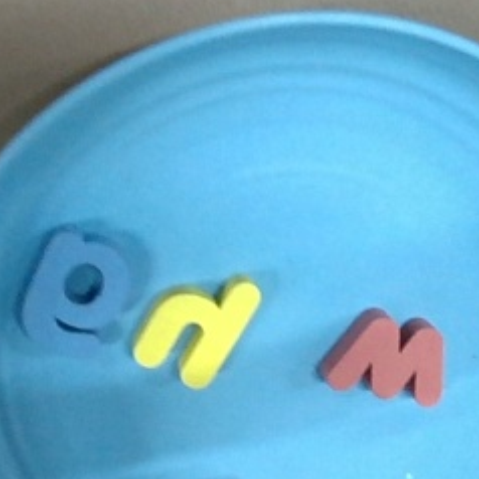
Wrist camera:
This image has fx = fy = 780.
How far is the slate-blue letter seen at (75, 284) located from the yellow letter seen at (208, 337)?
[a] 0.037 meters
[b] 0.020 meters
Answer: [a]
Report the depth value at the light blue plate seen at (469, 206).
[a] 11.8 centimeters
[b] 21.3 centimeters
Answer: [b]
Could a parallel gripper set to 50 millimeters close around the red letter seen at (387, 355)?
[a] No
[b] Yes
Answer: [b]
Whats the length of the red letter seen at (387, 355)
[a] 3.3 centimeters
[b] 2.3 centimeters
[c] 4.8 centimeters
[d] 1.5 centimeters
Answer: [a]
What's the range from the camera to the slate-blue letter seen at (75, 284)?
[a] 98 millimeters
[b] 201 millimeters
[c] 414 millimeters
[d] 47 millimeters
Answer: [b]
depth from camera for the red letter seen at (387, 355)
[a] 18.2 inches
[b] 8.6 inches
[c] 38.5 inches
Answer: [b]
